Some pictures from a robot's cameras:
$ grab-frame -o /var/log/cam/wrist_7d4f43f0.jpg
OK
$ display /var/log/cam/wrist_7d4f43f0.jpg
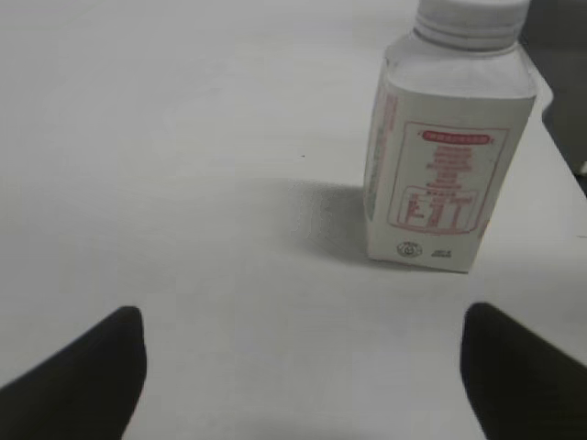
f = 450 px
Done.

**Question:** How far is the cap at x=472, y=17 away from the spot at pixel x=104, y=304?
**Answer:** 17.3 cm.

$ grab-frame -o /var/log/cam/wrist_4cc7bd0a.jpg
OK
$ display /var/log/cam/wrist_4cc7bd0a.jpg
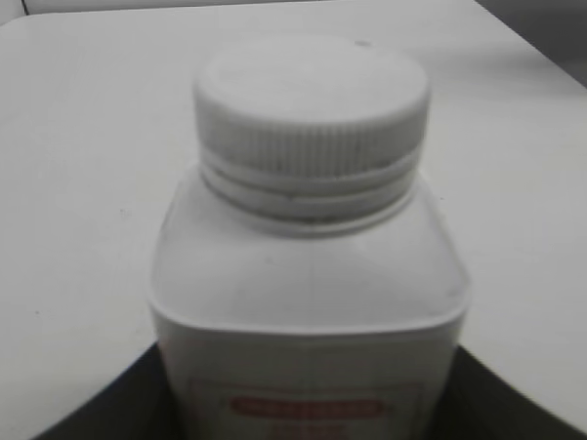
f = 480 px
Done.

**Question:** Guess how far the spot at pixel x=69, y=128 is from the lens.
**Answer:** 32.7 cm.

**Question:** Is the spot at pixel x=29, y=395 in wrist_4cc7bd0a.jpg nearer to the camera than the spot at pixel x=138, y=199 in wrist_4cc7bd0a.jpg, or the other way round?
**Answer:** The spot at pixel x=29, y=395 in wrist_4cc7bd0a.jpg.

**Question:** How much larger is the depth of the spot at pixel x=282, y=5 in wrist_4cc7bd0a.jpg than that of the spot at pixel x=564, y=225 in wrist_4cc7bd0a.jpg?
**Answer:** 35.1 cm.

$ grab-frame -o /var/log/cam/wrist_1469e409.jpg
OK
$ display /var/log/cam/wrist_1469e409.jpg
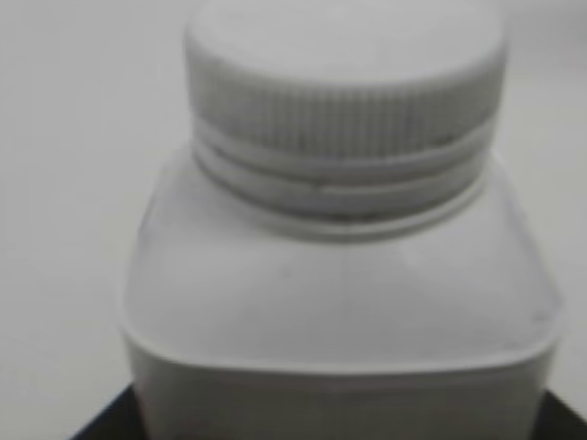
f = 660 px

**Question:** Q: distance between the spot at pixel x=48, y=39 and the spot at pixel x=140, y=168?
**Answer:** 18.2 cm.

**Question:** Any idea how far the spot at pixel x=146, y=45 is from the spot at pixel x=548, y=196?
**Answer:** 26.2 cm.

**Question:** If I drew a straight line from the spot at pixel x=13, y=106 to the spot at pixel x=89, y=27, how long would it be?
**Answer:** 10.9 cm.

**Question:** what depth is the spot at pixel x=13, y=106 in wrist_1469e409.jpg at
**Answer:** 35.2 cm.

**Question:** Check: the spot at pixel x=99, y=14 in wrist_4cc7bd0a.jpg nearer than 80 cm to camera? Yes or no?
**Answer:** Yes.

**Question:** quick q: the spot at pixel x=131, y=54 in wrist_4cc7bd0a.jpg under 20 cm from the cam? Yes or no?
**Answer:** No.

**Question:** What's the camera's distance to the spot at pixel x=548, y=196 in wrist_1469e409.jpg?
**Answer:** 26.0 cm.

